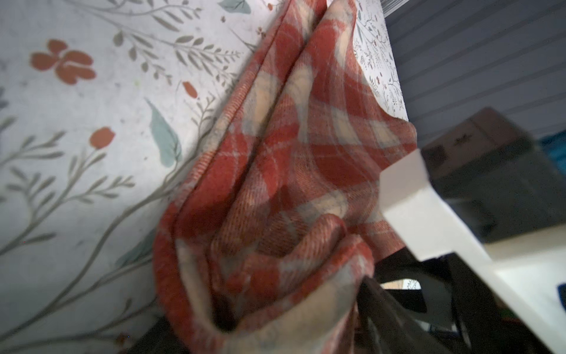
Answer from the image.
**Question:** How far from the tips of my gripper is the plaid cloth at pixel [289, 157] (inches)? Round it.
**Answer:** ~3 inches

